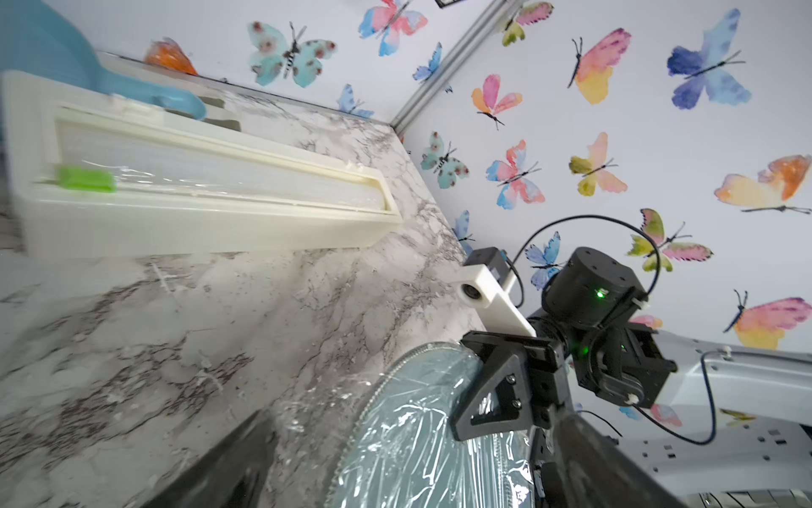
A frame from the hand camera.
In the eye-in-hand camera, the up/down gap between the gripper's aim and the wrinkled plastic wrap @ 404,462 is 81 mm down.
Counting only the direction the gripper points, the wrinkled plastic wrap @ 404,462 is ahead of the jaw tips by 33 mm.
The lateral shift required before the jaws line up with the wrinkled plastic wrap @ 404,462 is 3 mm to the left.
